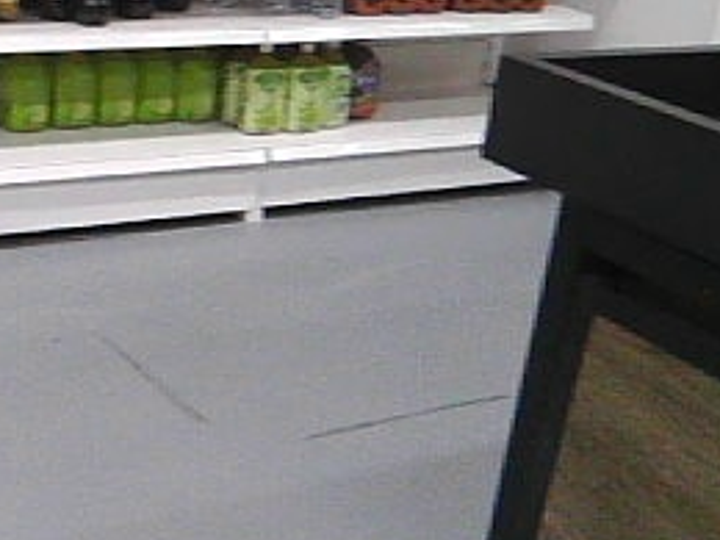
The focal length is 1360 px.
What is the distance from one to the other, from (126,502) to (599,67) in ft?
3.056

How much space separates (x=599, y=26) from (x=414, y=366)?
1.532m

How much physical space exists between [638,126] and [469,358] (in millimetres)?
1365

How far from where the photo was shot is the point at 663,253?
4.018 feet

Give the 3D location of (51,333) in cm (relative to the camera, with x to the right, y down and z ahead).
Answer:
(-55.3, 11.4, 241.3)

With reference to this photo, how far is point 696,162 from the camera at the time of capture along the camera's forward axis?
3.775 ft

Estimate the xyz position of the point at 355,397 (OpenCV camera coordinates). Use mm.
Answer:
(-7, 216, 2320)

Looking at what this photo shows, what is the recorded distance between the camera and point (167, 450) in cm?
206.7

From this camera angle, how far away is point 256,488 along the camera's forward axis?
6.536ft

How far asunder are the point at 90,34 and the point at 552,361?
1.691m

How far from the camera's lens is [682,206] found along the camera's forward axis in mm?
1166

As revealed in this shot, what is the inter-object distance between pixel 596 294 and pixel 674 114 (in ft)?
0.770

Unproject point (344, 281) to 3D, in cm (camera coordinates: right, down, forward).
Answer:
(-3.2, 2.3, 282.6)

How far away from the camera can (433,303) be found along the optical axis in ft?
9.069

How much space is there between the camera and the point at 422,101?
362.0 centimetres

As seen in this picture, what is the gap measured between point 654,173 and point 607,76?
212 millimetres

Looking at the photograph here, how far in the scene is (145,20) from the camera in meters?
2.970

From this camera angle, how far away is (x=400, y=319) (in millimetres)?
2665
